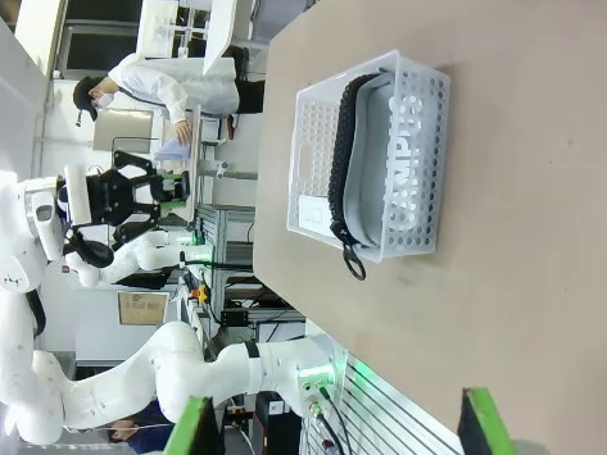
(1) What's the depth of the spot at pixel (376, 132) in this frame?
A. 49cm B. 25cm
Solution: A
(2) What's the depth of the spot at pixel (341, 50) in this frame?
A. 36cm B. 18cm C. 72cm
Solution: C
(3) Going by depth from the camera, is the spot at pixel (136, 430) the nearer one relative to the spot at pixel (89, 153)?
A. Yes B. No
Solution: A
(4) What's the camera depth reading for the spot at pixel (247, 249)?
A. 63cm B. 130cm C. 266cm
Solution: C
(5) Determine whether the spot at pixel (327, 137) is located at a distance greater than 100cm from the camera.
A. No B. Yes
Solution: A
(6) From the camera, how far is the spot at pixel (553, 81)?
A. 5cm B. 34cm C. 17cm D. 9cm
Solution: B
